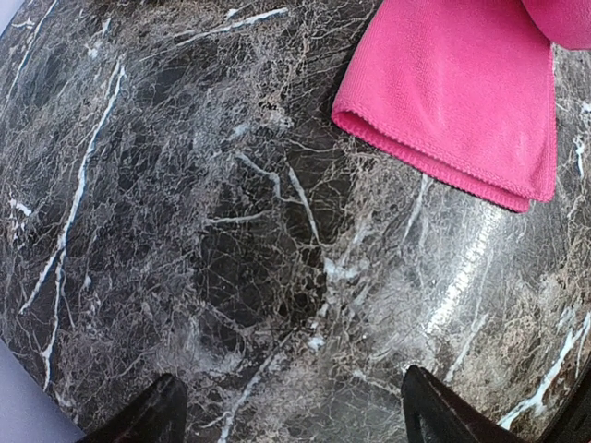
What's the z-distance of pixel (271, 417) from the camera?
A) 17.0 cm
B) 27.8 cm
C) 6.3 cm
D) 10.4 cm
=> A
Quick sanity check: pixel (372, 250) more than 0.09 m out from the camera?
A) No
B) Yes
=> B
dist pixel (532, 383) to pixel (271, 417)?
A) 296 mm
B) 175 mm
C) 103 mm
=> B
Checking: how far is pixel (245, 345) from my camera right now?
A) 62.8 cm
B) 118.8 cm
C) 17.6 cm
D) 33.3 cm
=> C
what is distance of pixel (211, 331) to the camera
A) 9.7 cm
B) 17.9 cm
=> B
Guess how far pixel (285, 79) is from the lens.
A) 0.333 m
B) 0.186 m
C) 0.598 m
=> B
